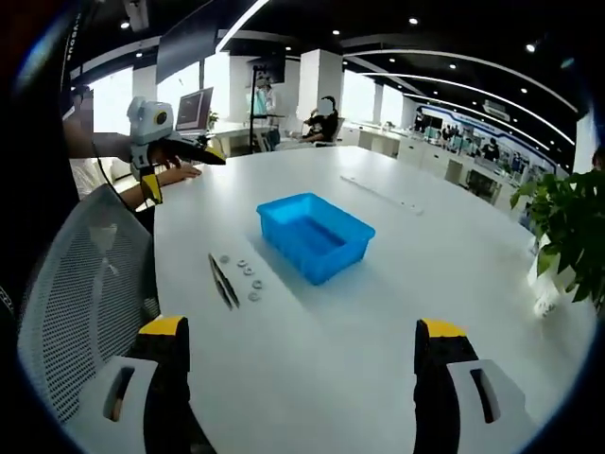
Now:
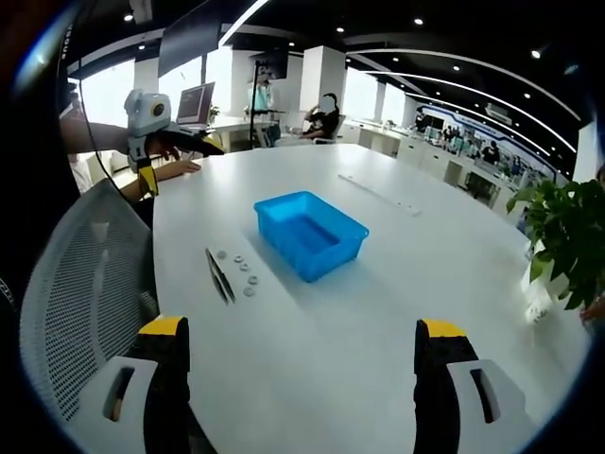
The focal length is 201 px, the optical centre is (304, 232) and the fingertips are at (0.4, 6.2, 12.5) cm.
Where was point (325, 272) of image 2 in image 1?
[332, 274]
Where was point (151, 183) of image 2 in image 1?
[155, 192]
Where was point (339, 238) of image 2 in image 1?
[345, 240]
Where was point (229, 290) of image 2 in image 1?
[233, 295]
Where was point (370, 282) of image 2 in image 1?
[375, 282]
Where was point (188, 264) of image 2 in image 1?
[190, 269]
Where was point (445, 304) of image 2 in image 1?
[450, 302]
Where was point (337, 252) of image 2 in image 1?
[344, 253]
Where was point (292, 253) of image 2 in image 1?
[297, 256]
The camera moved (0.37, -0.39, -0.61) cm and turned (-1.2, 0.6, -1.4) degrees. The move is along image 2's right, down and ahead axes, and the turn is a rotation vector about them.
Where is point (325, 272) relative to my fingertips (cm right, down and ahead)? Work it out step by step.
In image 1: (332, 274)
Lens distortion: small
Corrected for the turn = (332, 274) rotated by (1.2, -0.6, 1.4) degrees = (329, 270)
Disparity in x = 329 - 325 = 4 px, too small to triangulate
Depth ~ 28.5 cm
Right of the camera ~ 3.1 cm
Down from the camera ~ 5.9 cm
From the fingertips = (right, down, depth) - fingertips = (3.1, 5.9, 28.5) - (0.4, 6.2, 12.5) = (2.7, -0.3, 16.0) cm
Between the fingers? no
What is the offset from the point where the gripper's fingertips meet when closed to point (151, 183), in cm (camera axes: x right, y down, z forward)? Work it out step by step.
In image 1: (155, 192)
Lens distortion: too large to triangulate
Depth ~ 20.8 cm
Right of the camera ~ -20.7 cm
Down from the camera ~ -6.5 cm
From the fingertips = (right, down, depth) - fingertips = (-20.7, -6.5, 20.8) - (0.4, 6.2, 12.5) = (-21.1, -12.7, 8.3) cm
Between the fingers? no
